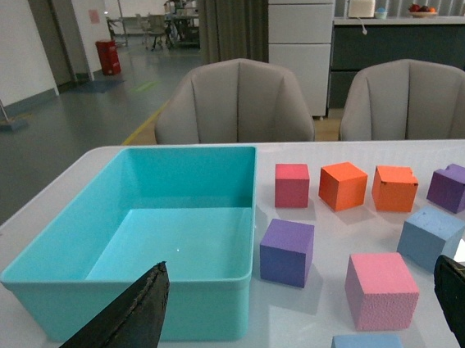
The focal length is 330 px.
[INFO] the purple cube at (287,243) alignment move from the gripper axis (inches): right 0.9; down 7.4
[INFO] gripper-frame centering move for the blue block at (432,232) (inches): right 8.3; down 7.4
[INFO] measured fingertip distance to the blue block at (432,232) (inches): 15.0
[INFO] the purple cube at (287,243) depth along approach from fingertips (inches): 9.4
